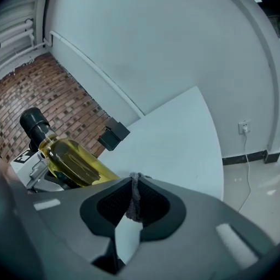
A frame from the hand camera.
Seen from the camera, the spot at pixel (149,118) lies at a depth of 0.473 m.
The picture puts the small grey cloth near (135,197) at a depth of 0.097 m.
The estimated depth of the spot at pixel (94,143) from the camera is 0.740 m.
